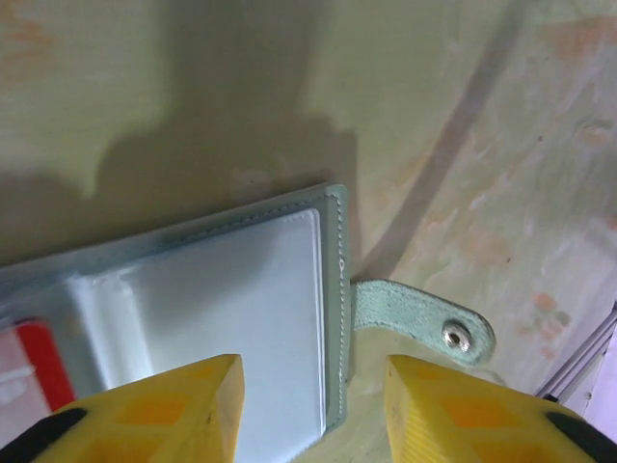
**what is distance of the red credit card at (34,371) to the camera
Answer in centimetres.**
7.4 cm.

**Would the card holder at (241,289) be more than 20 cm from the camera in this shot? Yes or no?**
No.

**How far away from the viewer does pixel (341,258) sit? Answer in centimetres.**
12.4 cm.

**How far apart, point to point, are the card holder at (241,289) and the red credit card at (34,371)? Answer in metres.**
0.047 m.

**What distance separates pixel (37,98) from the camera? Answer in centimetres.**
6.9 cm.

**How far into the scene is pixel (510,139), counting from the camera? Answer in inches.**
7.2 in.

